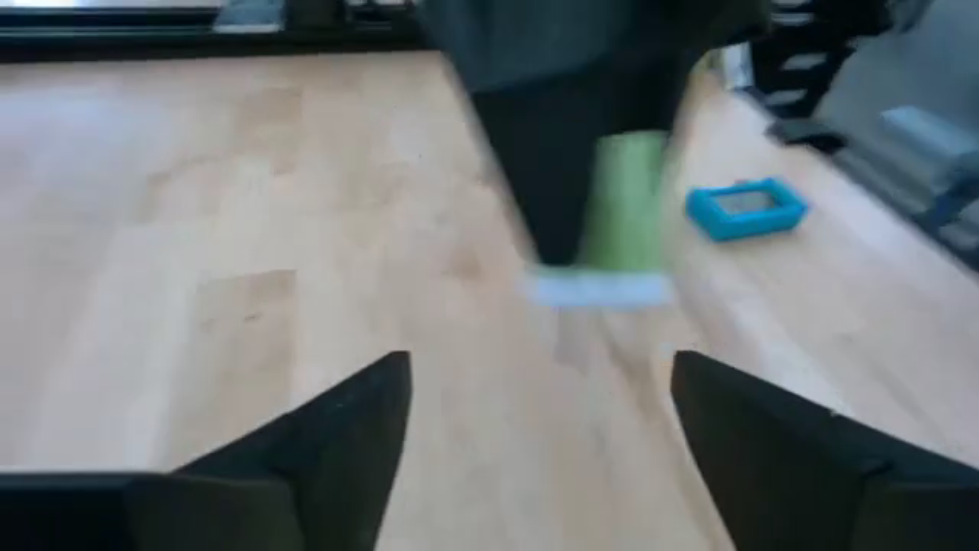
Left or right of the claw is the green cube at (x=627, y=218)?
Right.
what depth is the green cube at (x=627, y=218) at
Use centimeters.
About 9.7 centimetres.
